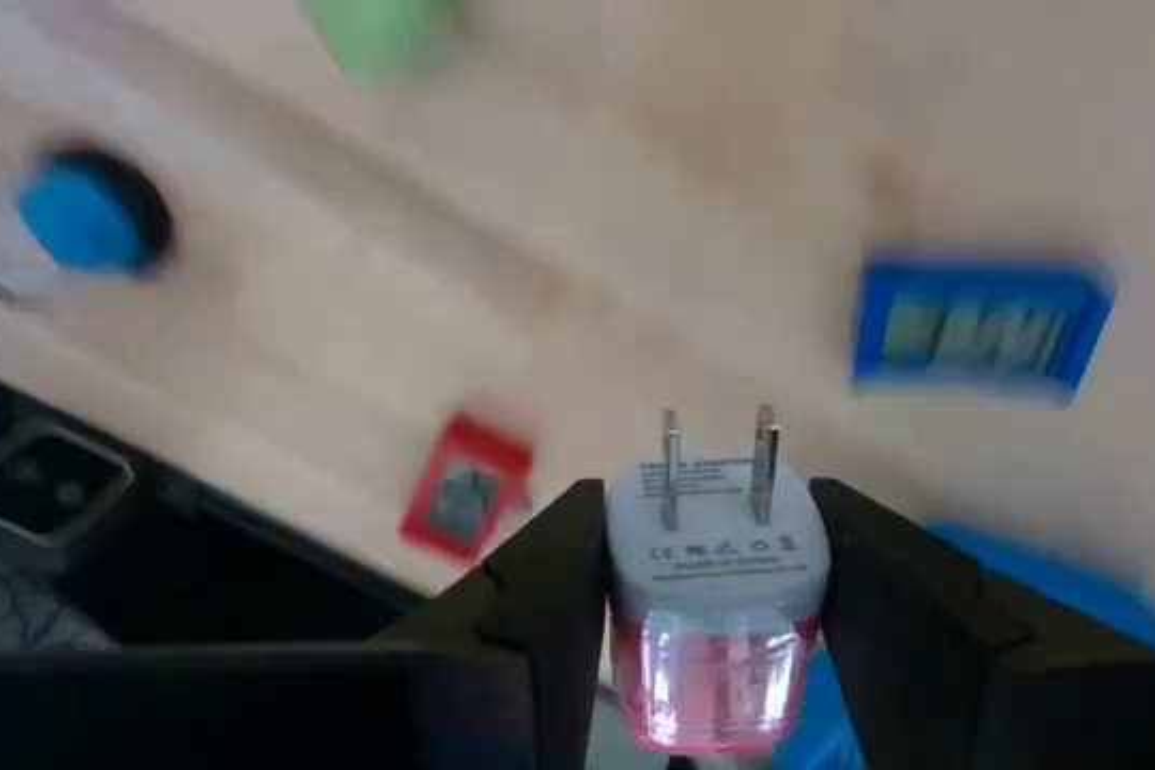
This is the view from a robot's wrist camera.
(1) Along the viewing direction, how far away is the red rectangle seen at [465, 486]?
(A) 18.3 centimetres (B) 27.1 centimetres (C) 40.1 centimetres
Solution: B
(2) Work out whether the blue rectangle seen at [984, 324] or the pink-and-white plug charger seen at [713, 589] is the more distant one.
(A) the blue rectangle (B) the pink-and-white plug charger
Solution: A
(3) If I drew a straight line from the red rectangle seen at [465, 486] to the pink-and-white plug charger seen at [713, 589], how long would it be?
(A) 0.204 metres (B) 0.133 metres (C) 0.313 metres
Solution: A
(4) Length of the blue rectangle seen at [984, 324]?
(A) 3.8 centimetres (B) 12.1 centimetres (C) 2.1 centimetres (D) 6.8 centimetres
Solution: D
